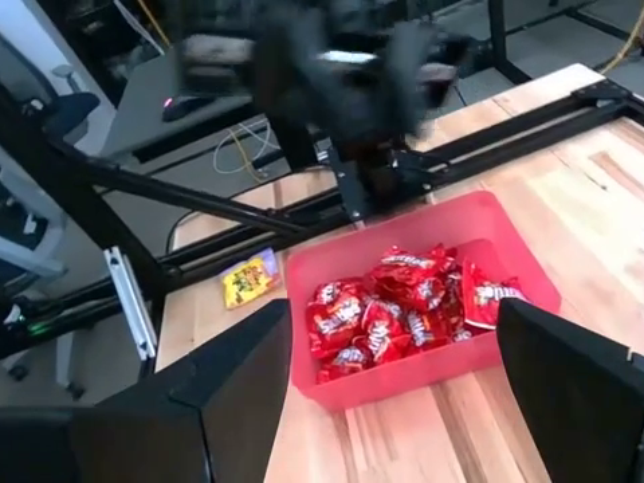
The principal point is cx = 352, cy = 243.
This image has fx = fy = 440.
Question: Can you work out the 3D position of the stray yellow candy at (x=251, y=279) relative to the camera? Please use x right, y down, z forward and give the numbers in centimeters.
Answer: (-15.0, 5.3, 60.2)

